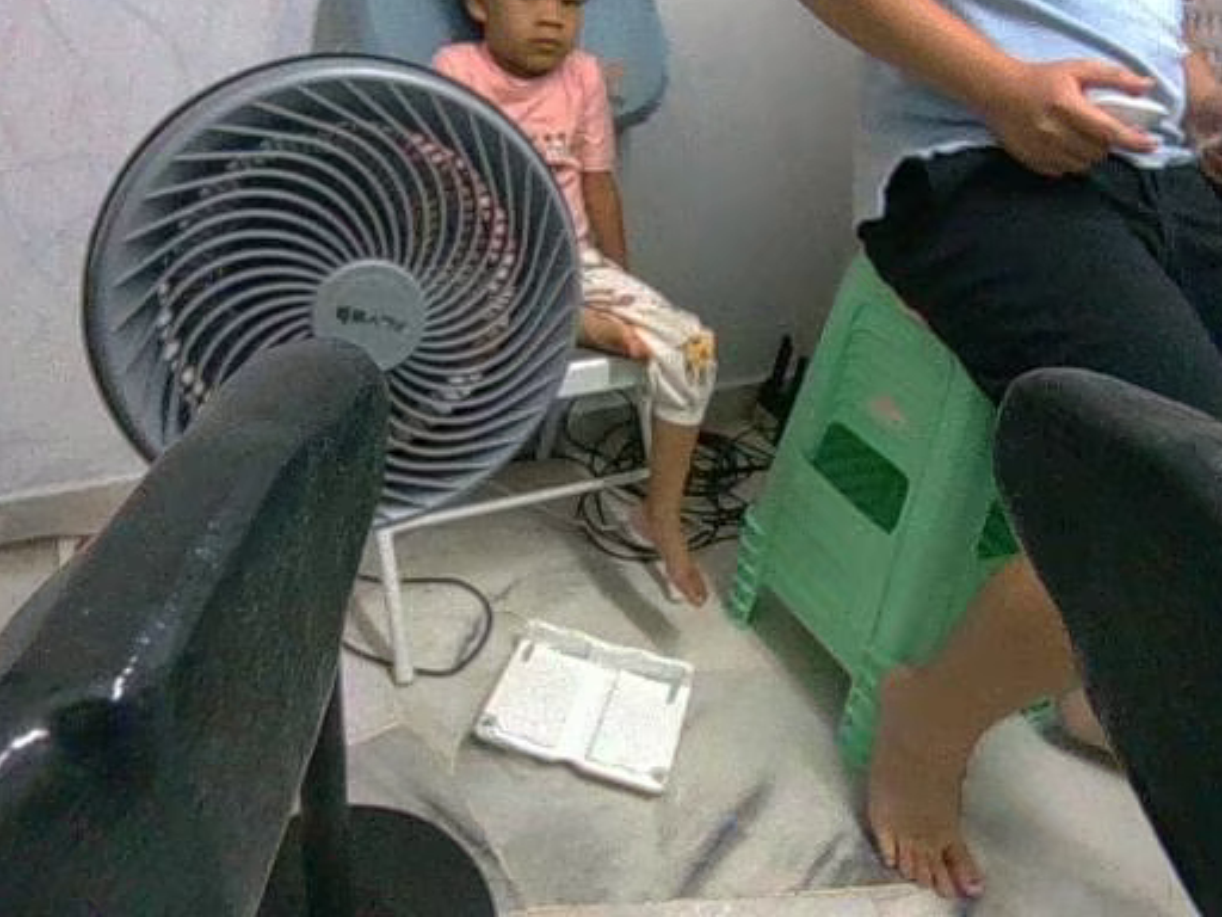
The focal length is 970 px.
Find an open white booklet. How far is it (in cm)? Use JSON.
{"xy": [585, 705], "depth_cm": 113.8}
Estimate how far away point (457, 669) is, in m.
1.18
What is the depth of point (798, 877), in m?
1.00
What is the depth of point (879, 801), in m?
1.04
